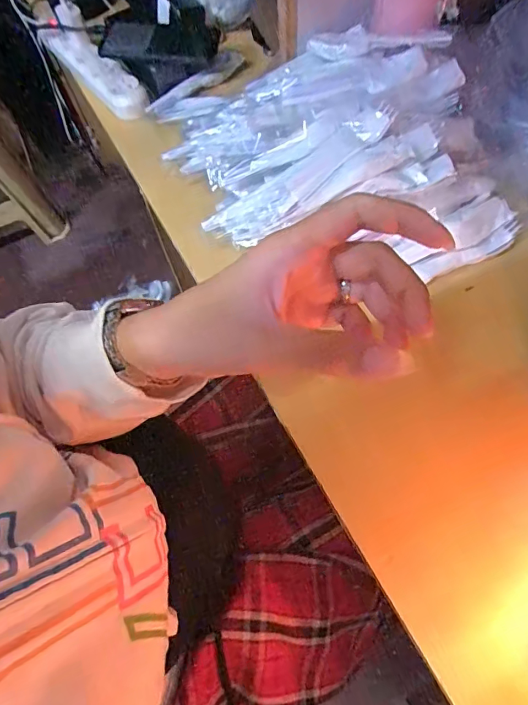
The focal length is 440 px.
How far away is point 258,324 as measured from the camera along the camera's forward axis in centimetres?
21.8

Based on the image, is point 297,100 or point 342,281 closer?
point 342,281

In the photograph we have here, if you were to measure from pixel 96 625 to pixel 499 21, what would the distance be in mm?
598

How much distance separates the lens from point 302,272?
200 mm

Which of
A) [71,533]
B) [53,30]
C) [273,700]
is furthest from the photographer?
[53,30]

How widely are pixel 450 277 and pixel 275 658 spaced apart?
0.410m

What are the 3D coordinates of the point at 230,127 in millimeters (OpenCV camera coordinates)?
(-40, -269, 523)

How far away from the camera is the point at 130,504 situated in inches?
10.04

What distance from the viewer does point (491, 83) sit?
0.459 meters

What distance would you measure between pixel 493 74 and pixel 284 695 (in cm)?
64.0

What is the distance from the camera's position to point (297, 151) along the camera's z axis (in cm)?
48.4

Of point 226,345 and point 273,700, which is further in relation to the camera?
point 273,700

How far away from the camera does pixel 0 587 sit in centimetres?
17.7

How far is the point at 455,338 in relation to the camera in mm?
459

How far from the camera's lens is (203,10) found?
0.654 meters

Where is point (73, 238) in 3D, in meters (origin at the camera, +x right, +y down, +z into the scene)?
(-0.550, -0.330, 1.273)

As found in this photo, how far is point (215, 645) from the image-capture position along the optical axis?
1.260 ft

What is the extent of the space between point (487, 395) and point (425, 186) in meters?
0.222

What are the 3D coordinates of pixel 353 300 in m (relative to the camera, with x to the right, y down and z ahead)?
(0.048, -0.028, 0.237)

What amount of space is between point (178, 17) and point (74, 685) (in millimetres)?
762

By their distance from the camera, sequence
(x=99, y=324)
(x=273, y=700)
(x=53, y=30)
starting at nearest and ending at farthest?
1. (x=99, y=324)
2. (x=273, y=700)
3. (x=53, y=30)

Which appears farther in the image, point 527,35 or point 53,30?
point 53,30

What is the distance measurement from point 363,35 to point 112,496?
0.532 m
